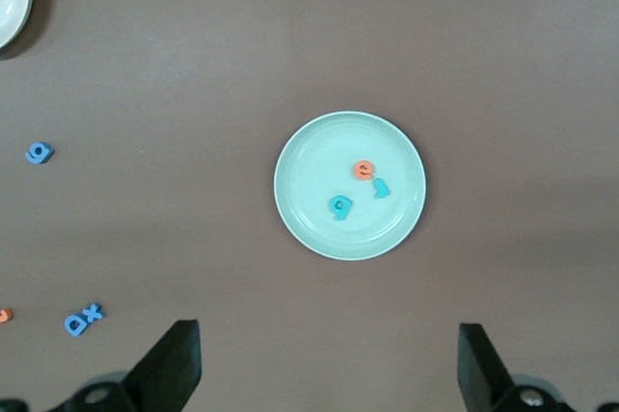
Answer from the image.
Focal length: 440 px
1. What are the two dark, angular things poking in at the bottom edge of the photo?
The gripper's fingers
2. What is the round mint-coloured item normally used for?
It is normally used for serving or holding food.
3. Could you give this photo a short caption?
Colorful letters on and around a mint plate
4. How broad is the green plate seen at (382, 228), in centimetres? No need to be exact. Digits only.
20
